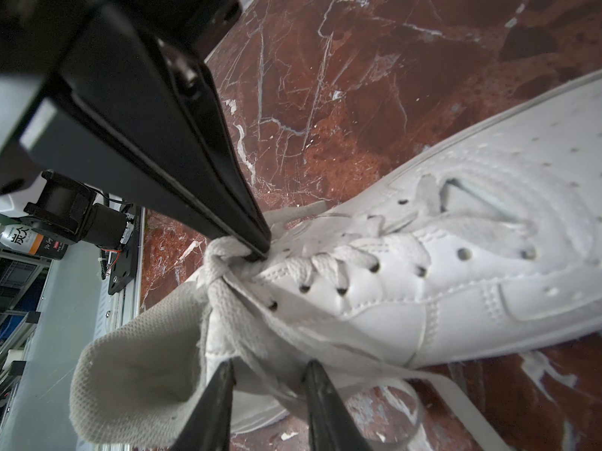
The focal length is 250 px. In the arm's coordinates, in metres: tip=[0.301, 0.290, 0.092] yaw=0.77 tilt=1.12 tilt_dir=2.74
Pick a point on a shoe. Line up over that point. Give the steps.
Shoe: pixel (477, 259)
Where the gripper would land: (263, 372)
Gap right in the picture ≈ 0.073 m
Gap up in the picture ≈ 0.027 m
Picture right, in the arm's axes = (cos(yaw), sin(yaw)) = (cos(0.77), sin(0.77)) = (0.718, 0.696)
Picture up, in the arm's axes = (-sin(yaw), cos(yaw)) = (-0.696, 0.718)
Move = gap right × picture right + gap up × picture up = 0.073 × (0.718, 0.696) + 0.027 × (-0.696, 0.718) = (0.034, 0.070) m
Goal = tip + move = (0.301, 0.290) + (0.034, 0.070) = (0.335, 0.360) m
Distance to move = √(0.034² + 0.070²) = 0.078 m
Lined up to begin with (within 0.02 m)? 0.078 ≥ 0.02, so no
